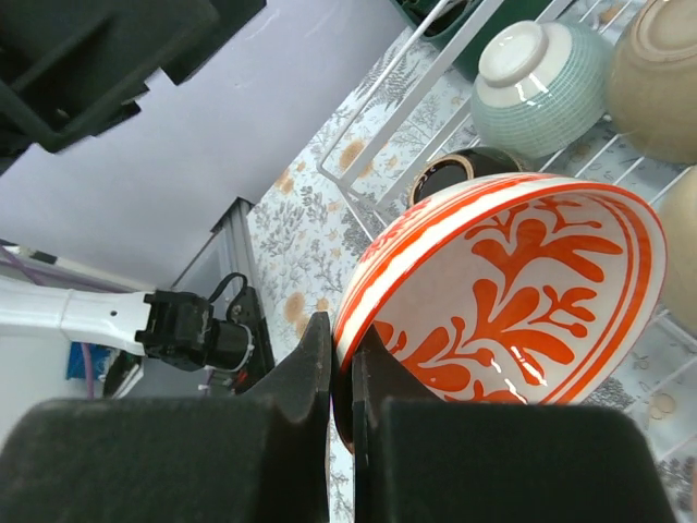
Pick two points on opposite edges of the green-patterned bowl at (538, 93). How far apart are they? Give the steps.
True span ≈ 9.2 cm
Edge pixels: (532, 158), (548, 23)
Apparent span = √((548 − 532)² + (158 − 23)²) = 136 px
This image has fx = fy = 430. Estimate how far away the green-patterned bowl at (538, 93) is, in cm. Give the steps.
Depth = focal length × true span / apparent span = 430 × 9.2 / 136 = 29.1 cm
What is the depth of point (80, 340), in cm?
48.2
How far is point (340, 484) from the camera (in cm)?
40.5
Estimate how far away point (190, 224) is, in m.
0.798
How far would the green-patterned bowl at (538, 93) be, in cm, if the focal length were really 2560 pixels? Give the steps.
Depth = focal length × true span / apparent span = 2560 × 9.2 / 136 = 173.2 cm
